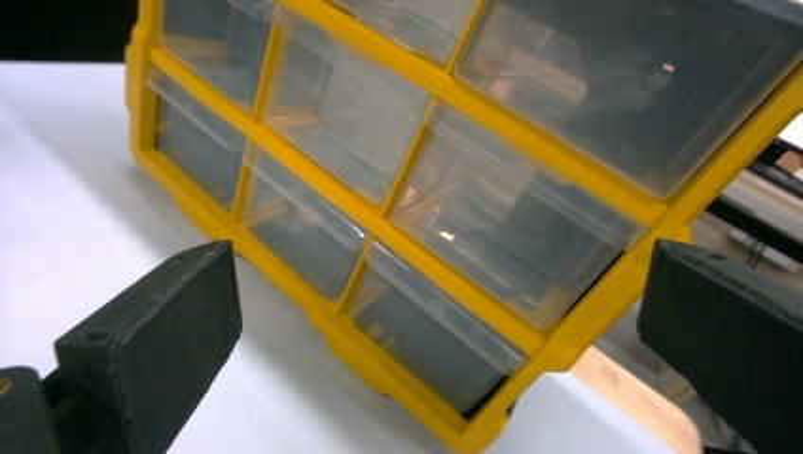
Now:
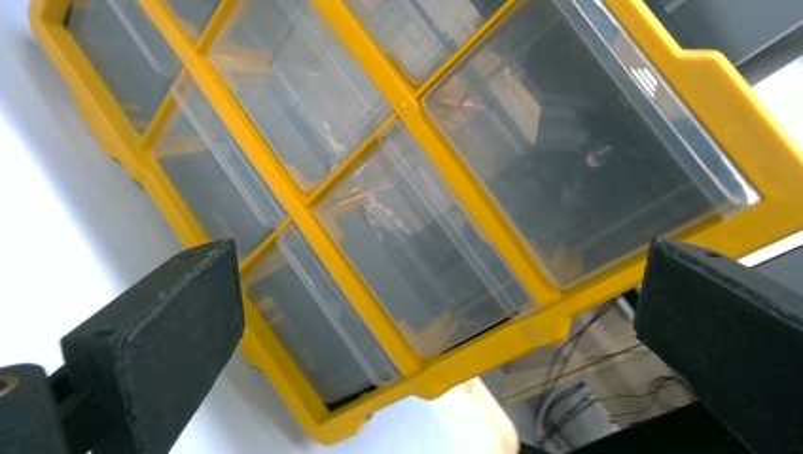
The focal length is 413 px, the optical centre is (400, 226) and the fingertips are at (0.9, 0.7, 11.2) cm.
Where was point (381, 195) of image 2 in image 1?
[450, 196]
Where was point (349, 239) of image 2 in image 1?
[432, 237]
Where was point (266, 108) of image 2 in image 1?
[325, 151]
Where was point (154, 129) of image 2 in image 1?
[239, 202]
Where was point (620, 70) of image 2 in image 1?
out of view
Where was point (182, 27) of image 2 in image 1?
[238, 106]
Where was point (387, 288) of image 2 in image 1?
[486, 272]
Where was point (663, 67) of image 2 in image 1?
out of view
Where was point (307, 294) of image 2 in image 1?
[409, 301]
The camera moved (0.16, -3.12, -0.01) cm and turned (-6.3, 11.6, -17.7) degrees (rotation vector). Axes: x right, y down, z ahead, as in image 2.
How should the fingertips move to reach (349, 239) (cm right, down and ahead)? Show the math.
In image 1: (432, 237)
Lens distortion: small
With the camera's turn undone = (432, 237) rotated by (6.3, -11.6, 17.7) degrees = (351, 188)
Disparity in y = 188 − 239 = -51 px
Pixels from centre = 188 − 226 = -38 px
Depth = (focal length × move down − pixels from centre × move ahead) / disparity = (413 × (-3.12) − (-38) × (-0.01)) / (-51) = (-1288.56 − 0.38) / (-51) = -1288.94 / (-51) = 25.3 cm
Right of the camera = (x − centre x) × depth / focal length = (349 − 400) × 25.3 / 413 = -3.1 cm
Down from the camera = (y − centre y) × depth / focal length = (239 − 226) × 25.3 / 413 = 0.8 cm
From the fingertips = (right, down, depth) − fingertips = (-3.1, 0.8, 25.3) − (0.9, 0.7, 11.2) = (-4.0, 0.1, 14.1) cm
Is that point where the fingertips would close? no
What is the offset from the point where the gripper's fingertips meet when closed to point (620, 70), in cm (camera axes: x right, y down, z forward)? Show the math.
In image 1: out of view, so can't triangulate
Depth by eye ≈ 15.5 cm
Right of the camera = (x − centre x) × depth / focal length = (620 − 400) × 15.5 / 413 = 8.3 cm
Down from the camera = (y − centre y) × depth / focal length = (70 − 226) × 15.5 / 413 = -5.9 cm
From the fingertips = (right, down, depth) − fingertips = (8.3, -5.9, 15.5) − (0.9, 0.7, 11.2) = (7.4, -6.6, 4.3) cm
Is that point where the fingertips would close? no
